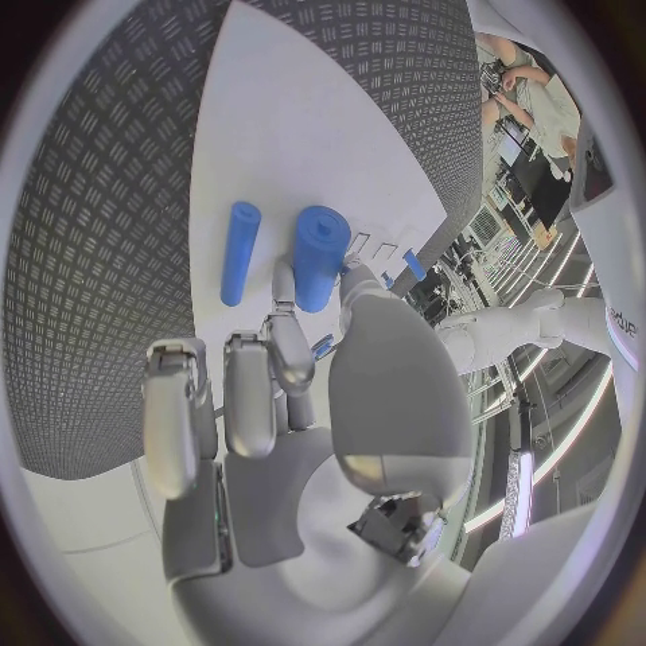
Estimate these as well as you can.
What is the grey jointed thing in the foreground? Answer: It is a robotic hand with several fingers.
Who's closer to the camera, the point at x=370, y=162 or the point seen at x=237, y=250? Answer: The point seen at x=237, y=250
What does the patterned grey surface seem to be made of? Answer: Woven or textured fabric, perhaps
how far away is the point at x=203, y=242 from the camera in this shot Answer: 8.0 cm
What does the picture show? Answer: A robotic hand reaches toward blue cylindrical objects on a white surface, with a person and lab-like equipment in the background.
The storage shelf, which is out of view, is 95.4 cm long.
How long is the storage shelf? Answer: The storage shelf is 95.4 cm long.
